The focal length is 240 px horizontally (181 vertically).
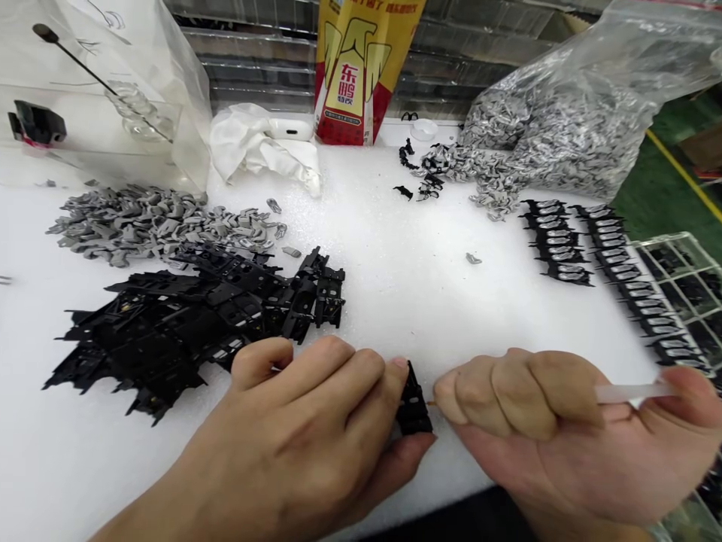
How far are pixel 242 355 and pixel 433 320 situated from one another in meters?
0.143

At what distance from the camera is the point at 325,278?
0.595ft

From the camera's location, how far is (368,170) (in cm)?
23.6

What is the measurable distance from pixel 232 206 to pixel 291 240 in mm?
60

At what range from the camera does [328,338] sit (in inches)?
4.82

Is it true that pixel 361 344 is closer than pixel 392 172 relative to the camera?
Yes

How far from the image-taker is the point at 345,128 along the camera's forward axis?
0.229 metres

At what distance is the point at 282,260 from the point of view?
0.186 meters

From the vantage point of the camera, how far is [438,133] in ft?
0.993

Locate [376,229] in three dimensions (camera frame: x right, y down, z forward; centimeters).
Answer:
(1.4, -5.0, 21.7)

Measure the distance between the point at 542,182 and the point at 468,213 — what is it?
0.314 ft

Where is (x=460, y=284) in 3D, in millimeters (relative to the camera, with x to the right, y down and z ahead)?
(89, 16, 213)

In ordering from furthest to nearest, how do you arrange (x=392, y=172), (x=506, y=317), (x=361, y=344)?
1. (x=392, y=172)
2. (x=506, y=317)
3. (x=361, y=344)

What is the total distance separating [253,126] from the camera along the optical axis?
0.602 ft

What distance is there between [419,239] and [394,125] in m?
0.208

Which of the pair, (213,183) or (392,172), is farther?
(392,172)

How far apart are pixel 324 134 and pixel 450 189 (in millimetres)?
146

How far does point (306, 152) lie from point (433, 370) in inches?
10.47

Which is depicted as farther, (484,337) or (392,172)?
(392,172)

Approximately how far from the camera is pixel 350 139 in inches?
9.42

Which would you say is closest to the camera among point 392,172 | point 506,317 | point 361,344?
point 361,344

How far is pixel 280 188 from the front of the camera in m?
0.210

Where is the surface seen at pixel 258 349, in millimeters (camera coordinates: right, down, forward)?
(-51, 52, 118)
